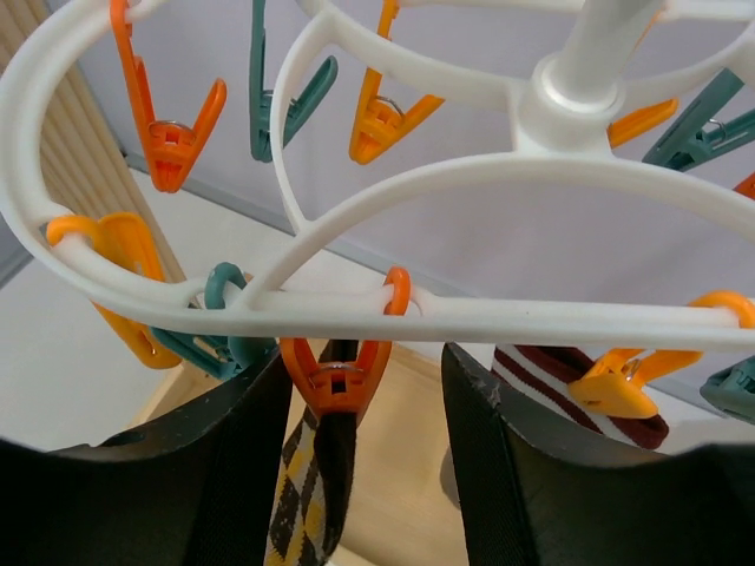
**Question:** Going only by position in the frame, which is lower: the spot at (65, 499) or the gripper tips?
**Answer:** The spot at (65, 499)

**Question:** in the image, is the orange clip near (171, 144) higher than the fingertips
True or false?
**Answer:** True

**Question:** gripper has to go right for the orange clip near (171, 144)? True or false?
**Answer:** False

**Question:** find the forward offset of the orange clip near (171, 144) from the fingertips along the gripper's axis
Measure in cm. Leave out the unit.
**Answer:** 7.6

